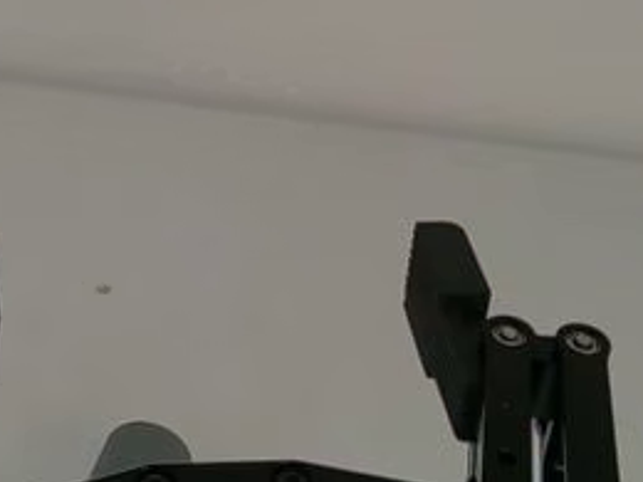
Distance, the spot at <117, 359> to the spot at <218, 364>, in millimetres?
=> The straight-line distance between the spot at <117, 359> and the spot at <218, 364> is 34 millimetres.
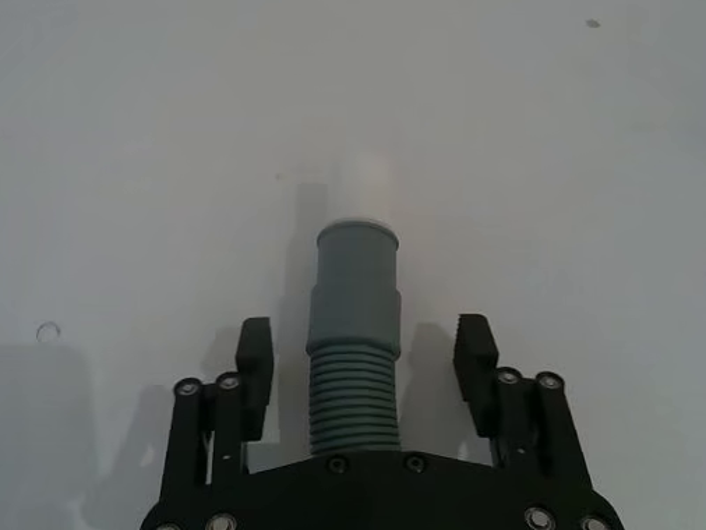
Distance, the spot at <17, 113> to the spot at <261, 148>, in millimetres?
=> The straight-line distance between the spot at <17, 113> and the spot at <261, 148> is 93 millimetres.
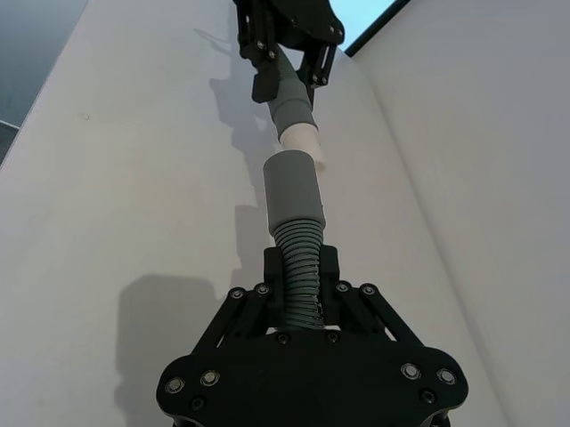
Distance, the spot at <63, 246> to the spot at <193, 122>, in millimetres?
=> The straight-line distance between the spot at <63, 246> and the spot at <193, 122> is 162 millimetres.
